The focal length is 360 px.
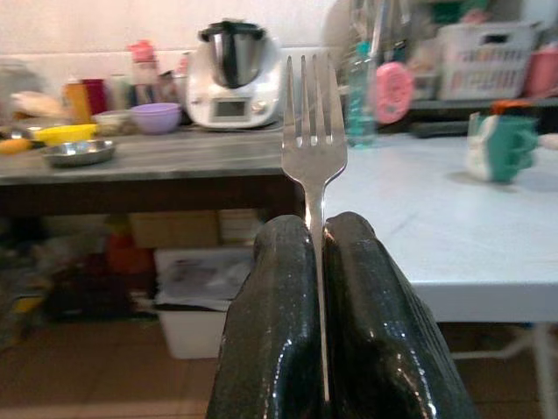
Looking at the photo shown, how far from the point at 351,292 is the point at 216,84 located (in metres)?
1.087

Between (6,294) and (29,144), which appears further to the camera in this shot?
(6,294)

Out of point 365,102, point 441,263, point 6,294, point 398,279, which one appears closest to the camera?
point 398,279

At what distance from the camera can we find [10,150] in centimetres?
85.3

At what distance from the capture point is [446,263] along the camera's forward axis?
32.6 cm

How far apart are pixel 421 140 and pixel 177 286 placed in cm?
81.0

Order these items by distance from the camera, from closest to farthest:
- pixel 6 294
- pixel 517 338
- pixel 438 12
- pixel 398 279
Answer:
pixel 398 279
pixel 517 338
pixel 438 12
pixel 6 294

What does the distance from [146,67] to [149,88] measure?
0.216 feet

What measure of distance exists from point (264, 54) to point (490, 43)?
61.0cm

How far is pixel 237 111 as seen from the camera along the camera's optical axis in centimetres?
101.8

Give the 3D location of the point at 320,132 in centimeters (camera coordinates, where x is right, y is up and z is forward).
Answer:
(1.5, 2.8, 13.1)

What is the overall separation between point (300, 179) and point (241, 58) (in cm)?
99.5

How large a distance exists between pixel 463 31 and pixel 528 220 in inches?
26.93

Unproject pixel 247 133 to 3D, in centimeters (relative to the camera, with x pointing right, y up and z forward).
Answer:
(-8.9, 21.4, 99.7)

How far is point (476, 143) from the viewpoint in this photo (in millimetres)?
539

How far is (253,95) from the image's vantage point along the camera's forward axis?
102.8cm

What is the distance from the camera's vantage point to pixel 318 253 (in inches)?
3.89

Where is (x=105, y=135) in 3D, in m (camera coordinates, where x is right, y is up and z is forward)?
(-0.510, 0.218, 1.036)

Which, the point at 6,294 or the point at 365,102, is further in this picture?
the point at 6,294

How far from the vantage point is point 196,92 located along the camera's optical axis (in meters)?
1.056

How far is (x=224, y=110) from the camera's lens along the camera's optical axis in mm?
1024

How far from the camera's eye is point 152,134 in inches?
40.54

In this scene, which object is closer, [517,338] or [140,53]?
[517,338]
